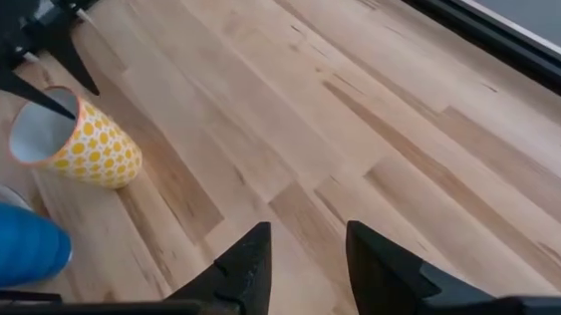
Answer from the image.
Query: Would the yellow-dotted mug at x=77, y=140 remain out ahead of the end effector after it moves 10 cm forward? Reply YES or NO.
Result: YES
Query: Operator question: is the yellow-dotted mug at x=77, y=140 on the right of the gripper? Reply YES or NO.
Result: NO
